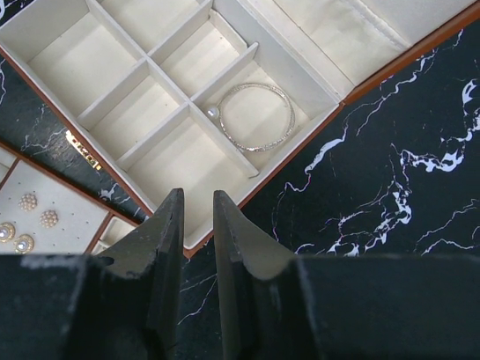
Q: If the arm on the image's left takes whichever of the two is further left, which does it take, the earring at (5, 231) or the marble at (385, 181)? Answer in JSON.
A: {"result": "the earring"}
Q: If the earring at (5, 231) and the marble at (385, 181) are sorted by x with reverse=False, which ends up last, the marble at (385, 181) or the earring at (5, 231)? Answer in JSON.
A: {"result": "the marble"}
